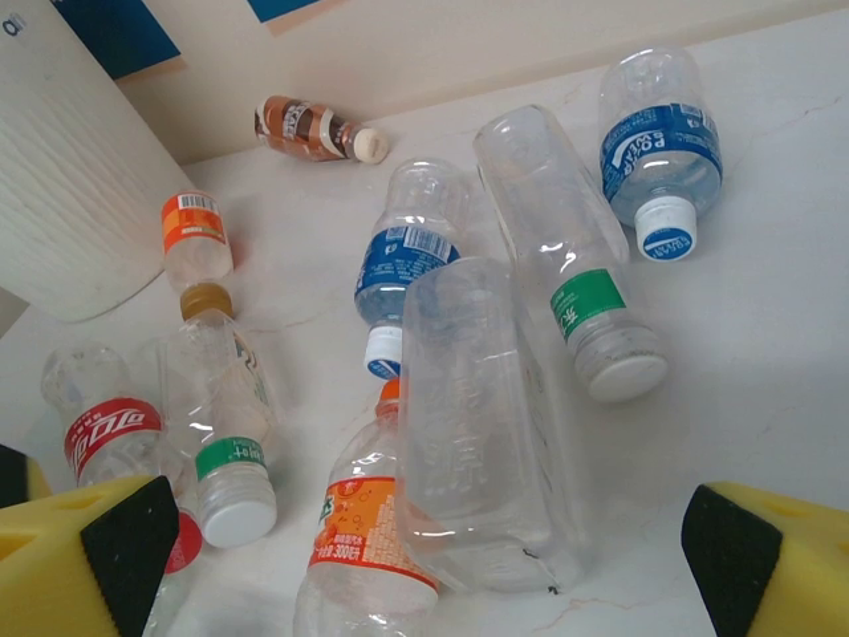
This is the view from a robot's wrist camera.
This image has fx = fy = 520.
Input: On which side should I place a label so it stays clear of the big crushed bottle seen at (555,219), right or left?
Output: left
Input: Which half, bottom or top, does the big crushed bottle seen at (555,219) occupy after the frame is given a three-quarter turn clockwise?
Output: top
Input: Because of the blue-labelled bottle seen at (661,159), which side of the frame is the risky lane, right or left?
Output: right
